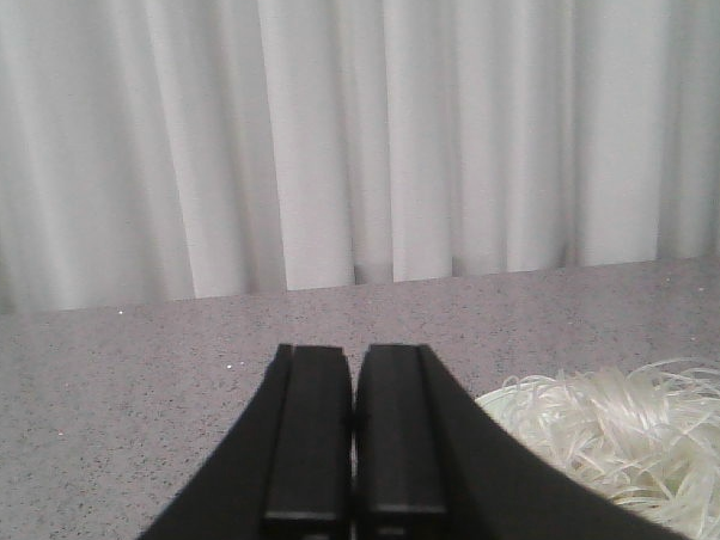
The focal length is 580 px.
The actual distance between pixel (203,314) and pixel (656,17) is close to 59 cm.
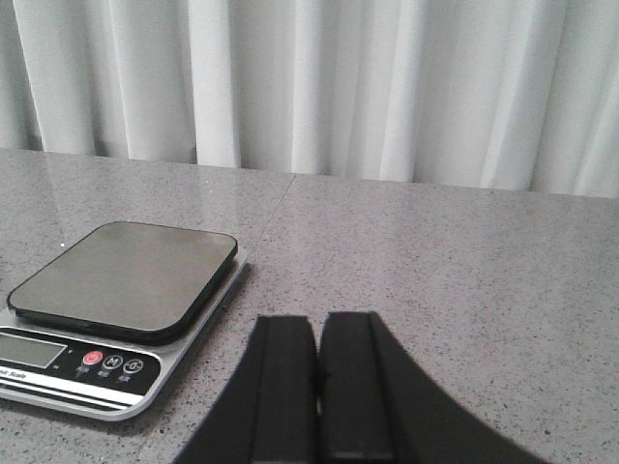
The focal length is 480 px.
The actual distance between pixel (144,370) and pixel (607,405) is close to 30 cm.
